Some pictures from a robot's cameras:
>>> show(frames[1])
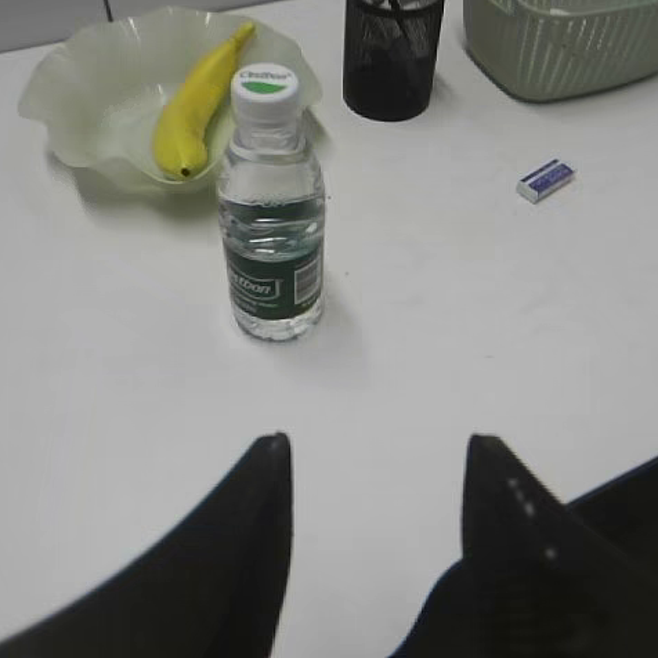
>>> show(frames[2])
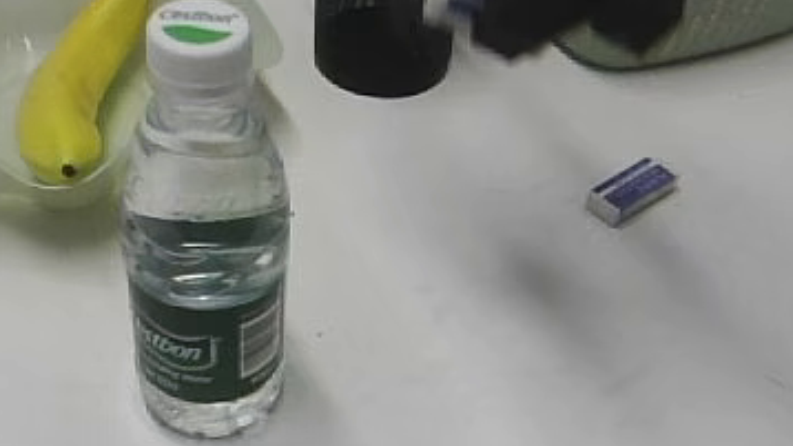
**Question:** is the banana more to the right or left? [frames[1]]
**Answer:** Left

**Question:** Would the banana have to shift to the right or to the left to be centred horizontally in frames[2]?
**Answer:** Right

